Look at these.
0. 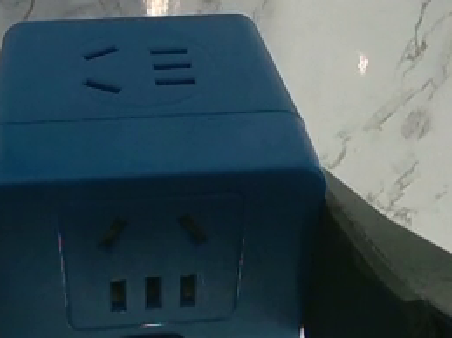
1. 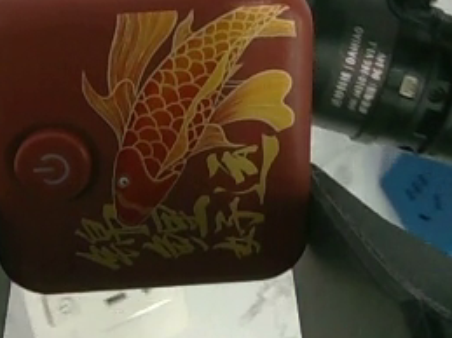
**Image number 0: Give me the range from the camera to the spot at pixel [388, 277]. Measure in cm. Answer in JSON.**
{"estimate_cm": 9.1}

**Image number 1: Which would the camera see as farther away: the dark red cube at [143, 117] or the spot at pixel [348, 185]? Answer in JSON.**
{"estimate": "spot at pixel [348, 185]"}

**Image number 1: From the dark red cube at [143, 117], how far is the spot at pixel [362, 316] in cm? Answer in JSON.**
{"estimate_cm": 4.3}

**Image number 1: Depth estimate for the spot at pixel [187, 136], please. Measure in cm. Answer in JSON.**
{"estimate_cm": 10.6}

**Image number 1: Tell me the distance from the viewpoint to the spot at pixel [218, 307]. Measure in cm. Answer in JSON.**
{"estimate_cm": 36.0}

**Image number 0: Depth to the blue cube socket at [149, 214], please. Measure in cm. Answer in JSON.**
{"estimate_cm": 11.2}

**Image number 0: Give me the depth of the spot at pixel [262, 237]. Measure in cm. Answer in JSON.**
{"estimate_cm": 11.9}

